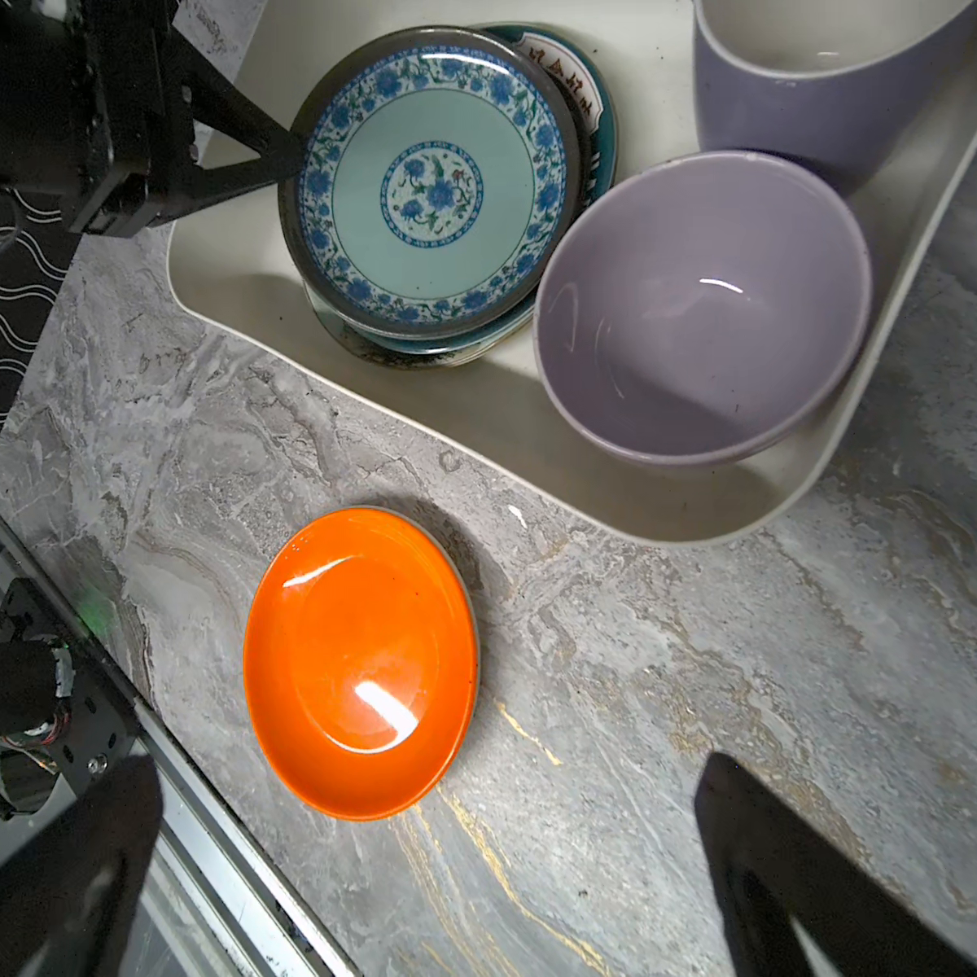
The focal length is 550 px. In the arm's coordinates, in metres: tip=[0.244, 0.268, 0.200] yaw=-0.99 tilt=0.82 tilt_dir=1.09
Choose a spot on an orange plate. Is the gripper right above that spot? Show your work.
Orange plate: at (358, 653)
Spot straight below the gripper: (606, 671)
Offset right in the image ≈ -0.139 m
Offset up in the image ≈ 0.003 m
Image right, in the arm's axes = (cos(yaw), sin(yaw)) = (cos(-0.99), sin(-0.99)) = (0.549, -0.836)
Image up, in the arm's axes = (-sin(yaw), cos(yaw)) = (0.836, 0.549)
Move = offset right × image right + offset up × image up = -0.139 × (0.549, -0.836) + 0.003 × (0.836, 0.549) = (-0.074, 0.118) m
Goal = tip + move = (0.244, 0.268) + (-0.074, 0.118) = (0.170, 0.386) m
Length of the move = √((-0.074)² + 0.118²) = 0.139 m
Lined up (within 0.02 m)? 0.139 ≥ 0.02, so no
